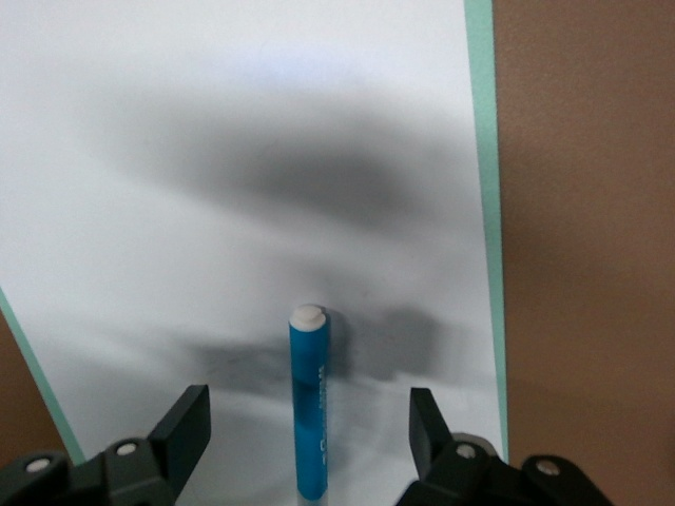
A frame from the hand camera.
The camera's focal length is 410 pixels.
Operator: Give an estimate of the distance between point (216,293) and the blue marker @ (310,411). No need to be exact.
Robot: 66 mm.
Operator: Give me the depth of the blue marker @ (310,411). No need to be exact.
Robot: 179 mm.
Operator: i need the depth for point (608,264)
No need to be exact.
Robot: 171 mm.
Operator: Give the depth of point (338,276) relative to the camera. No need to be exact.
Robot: 173 mm.
